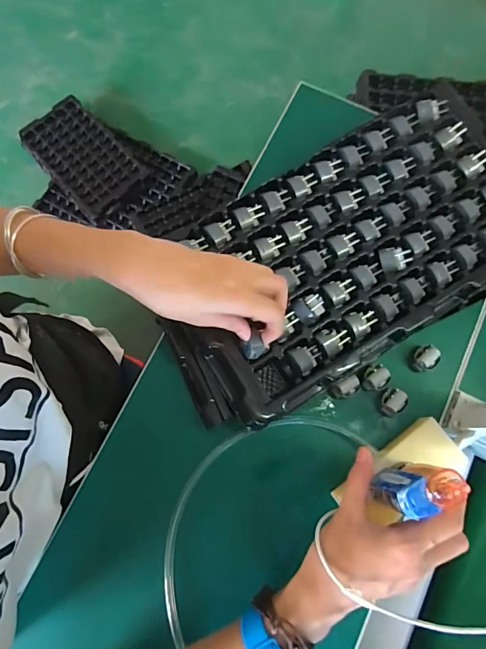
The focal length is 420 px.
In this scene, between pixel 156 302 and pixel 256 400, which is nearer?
pixel 156 302

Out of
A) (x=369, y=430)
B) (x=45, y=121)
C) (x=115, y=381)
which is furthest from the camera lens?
(x=45, y=121)

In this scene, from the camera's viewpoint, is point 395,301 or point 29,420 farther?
point 395,301

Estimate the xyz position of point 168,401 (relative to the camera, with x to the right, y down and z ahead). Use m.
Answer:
(-0.080, 0.083, 0.435)

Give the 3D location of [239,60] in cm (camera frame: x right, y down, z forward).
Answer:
(-1.5, -90.0, 146.2)

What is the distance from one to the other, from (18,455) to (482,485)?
524 mm

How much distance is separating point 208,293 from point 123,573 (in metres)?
0.28

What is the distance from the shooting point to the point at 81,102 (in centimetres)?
136.7

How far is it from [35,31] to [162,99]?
0.58 m

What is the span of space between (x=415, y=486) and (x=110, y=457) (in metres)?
0.29

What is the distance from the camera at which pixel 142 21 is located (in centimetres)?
149.6

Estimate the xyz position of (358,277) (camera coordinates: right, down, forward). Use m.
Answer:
(0.110, -0.044, 0.409)

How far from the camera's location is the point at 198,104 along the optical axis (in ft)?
4.65

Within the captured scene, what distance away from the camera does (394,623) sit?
0.39 meters

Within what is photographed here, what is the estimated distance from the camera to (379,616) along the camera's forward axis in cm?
39.5

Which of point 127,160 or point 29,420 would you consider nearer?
point 29,420

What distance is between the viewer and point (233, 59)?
1.47 metres

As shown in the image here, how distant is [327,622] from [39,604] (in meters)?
0.26

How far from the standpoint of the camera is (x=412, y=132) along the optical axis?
45.3 centimetres

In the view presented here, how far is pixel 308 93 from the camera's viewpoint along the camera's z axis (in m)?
1.08

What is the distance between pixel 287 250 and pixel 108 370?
275mm

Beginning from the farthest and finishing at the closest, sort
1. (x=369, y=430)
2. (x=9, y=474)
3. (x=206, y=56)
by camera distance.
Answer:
1. (x=206, y=56)
2. (x=369, y=430)
3. (x=9, y=474)

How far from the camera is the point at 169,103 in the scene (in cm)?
140.5
